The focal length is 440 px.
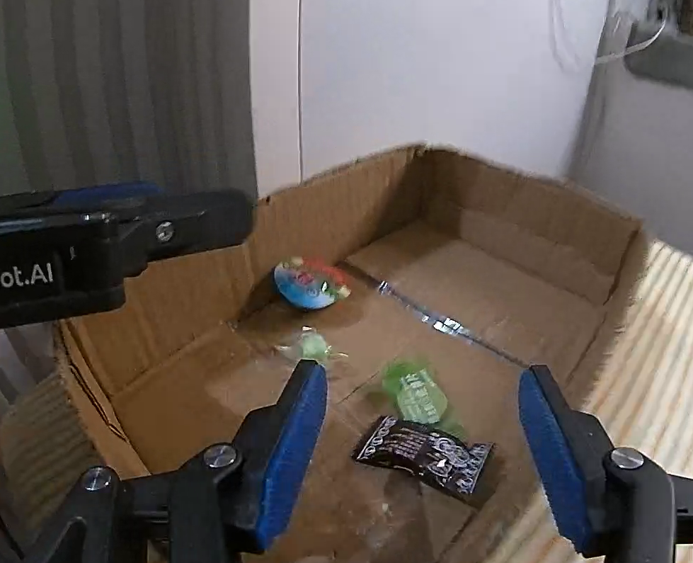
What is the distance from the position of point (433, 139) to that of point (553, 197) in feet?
0.574

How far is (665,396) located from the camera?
6.94 inches

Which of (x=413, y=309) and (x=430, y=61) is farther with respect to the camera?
(x=430, y=61)

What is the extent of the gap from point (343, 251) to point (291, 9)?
0.492 feet

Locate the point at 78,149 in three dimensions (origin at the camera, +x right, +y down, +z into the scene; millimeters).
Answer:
(-213, -97, 282)

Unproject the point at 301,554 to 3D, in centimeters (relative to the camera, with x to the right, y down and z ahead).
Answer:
(-1.9, 9.4, 13.0)

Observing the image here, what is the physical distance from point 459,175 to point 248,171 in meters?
0.137

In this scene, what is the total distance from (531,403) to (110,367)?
174 mm

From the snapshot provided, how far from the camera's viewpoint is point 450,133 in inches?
15.57

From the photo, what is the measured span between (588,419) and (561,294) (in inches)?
6.90

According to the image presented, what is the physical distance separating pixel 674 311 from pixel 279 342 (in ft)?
0.810

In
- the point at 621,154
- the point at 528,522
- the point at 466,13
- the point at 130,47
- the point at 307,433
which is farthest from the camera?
the point at 621,154

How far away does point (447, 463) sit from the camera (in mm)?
153

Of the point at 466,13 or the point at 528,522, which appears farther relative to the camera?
the point at 466,13

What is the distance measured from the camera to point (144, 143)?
0.319 metres

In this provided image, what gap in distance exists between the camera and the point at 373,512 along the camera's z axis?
0.468ft

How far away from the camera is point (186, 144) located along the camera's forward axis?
1.074ft

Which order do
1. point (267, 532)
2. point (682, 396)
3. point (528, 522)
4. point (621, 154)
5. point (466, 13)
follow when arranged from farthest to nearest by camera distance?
point (621, 154) > point (466, 13) > point (682, 396) > point (528, 522) > point (267, 532)

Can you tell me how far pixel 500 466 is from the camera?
0.155m

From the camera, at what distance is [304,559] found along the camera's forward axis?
128 millimetres

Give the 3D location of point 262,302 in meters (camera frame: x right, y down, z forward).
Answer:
(-0.046, 0.011, 0.235)

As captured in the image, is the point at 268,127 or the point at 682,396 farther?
the point at 268,127

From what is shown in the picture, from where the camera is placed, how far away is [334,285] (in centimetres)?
22.6
